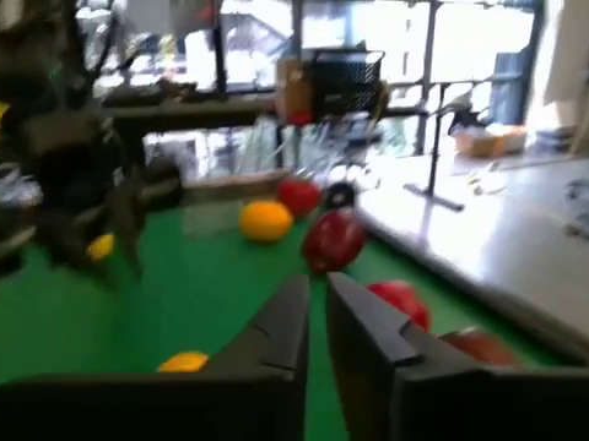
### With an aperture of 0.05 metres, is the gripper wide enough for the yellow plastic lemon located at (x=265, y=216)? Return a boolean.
False

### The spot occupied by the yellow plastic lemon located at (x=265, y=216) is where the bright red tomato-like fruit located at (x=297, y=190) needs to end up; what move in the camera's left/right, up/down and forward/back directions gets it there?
0.047 metres to the left, 0.042 metres down, 0.076 metres back.

